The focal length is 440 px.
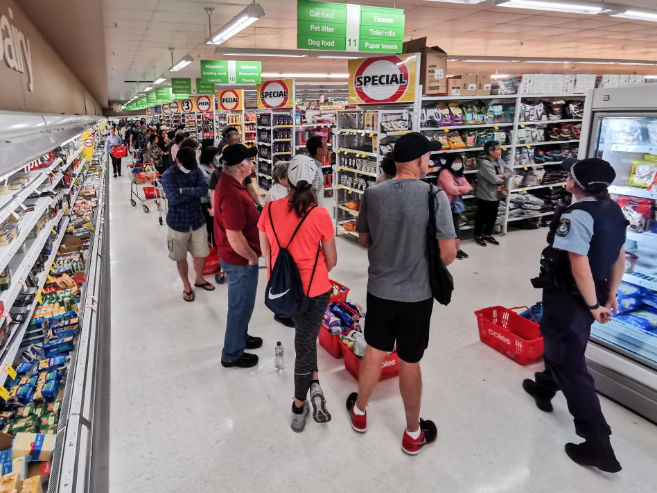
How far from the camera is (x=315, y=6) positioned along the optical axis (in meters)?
6.10

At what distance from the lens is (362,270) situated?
6.02 metres

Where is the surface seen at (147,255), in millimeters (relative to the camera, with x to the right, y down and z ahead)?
(-2821, 140, 6770)

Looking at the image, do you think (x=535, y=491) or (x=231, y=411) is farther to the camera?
(x=231, y=411)

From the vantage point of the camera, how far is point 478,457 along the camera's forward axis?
2727 millimetres

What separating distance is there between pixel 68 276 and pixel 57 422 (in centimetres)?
214

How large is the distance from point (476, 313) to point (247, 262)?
7.10ft

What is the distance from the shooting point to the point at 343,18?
20.7 ft

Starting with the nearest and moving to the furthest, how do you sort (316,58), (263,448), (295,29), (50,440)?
(50,440)
(263,448)
(295,29)
(316,58)

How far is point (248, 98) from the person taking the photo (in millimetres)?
29189

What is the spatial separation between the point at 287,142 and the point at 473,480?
8138mm

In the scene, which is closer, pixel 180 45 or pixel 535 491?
pixel 535 491

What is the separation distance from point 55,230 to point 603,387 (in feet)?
16.4

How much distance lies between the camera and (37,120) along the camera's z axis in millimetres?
2316

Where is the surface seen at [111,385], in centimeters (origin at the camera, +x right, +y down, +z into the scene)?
(-174, 111, 349)

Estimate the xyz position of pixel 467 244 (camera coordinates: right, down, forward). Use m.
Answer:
(2.27, -0.03, 7.12)

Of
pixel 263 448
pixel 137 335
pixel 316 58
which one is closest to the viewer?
pixel 263 448

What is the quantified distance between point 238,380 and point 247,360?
0.20 metres

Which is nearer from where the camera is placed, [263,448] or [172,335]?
[263,448]

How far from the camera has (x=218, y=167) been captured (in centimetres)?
571

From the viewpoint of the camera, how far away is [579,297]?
2.63 m

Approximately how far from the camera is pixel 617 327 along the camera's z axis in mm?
3392

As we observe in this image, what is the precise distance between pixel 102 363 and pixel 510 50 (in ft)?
50.0
